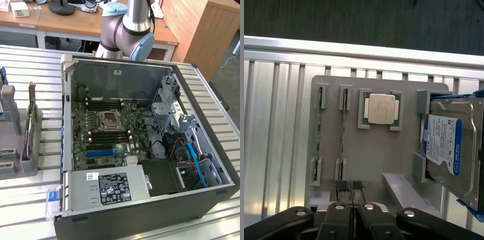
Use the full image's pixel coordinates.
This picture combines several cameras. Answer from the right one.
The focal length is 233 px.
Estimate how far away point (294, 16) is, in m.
1.21
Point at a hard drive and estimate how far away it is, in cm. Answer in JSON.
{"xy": [447, 146], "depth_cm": 26.0}
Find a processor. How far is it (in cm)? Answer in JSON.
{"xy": [380, 109], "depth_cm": 33.7}
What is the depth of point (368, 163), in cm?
35.0
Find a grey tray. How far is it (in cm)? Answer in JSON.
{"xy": [385, 154], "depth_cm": 35.0}
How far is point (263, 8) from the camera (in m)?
1.21
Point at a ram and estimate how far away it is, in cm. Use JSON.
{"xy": [343, 133], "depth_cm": 34.7}
